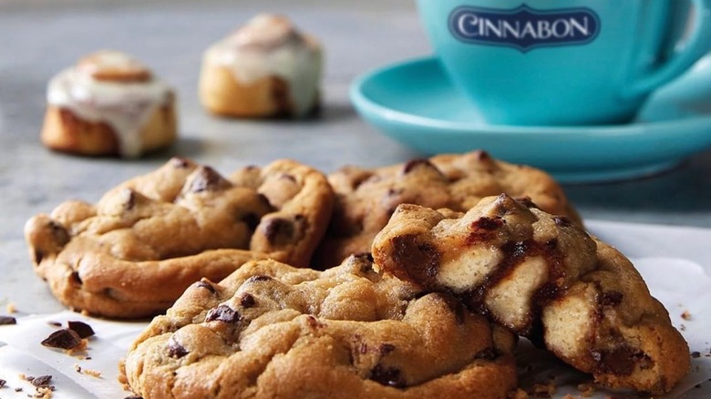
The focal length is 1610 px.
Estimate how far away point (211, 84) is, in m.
0.678
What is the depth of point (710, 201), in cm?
54.8
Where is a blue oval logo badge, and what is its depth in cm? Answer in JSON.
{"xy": [525, 26], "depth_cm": 54.5}
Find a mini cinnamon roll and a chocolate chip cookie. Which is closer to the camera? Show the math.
Mini cinnamon roll: pixel (108, 108), depth ~ 61.0 cm
Chocolate chip cookie: pixel (540, 287), depth ~ 39.9 cm
Comparison: 39.9 < 61.0
Closer: chocolate chip cookie
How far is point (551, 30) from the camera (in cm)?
54.3
